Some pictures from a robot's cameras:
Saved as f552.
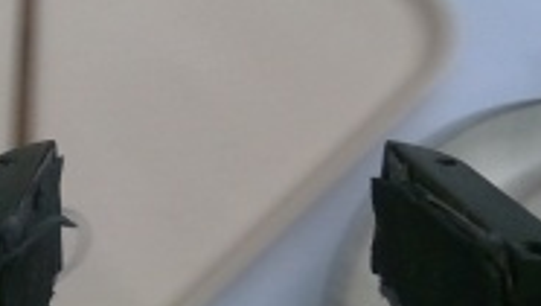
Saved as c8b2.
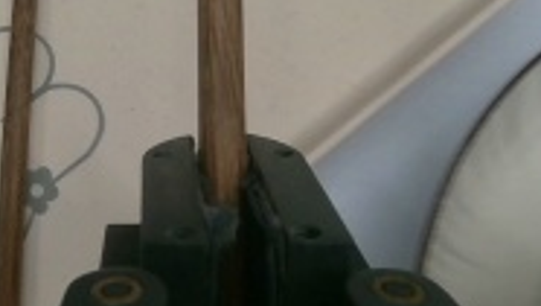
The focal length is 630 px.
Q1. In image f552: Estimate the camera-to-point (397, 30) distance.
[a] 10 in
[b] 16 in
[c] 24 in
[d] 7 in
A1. a

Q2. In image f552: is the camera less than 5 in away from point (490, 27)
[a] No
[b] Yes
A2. a

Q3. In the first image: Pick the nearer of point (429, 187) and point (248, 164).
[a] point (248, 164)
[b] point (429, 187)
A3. b

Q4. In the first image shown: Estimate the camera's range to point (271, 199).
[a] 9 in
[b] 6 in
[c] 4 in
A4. a

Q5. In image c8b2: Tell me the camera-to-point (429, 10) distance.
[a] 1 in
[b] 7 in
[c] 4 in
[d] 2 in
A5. b

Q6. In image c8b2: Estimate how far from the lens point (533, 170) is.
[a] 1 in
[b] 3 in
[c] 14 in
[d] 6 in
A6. d

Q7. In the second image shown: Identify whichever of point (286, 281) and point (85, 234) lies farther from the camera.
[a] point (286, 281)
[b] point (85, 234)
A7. b

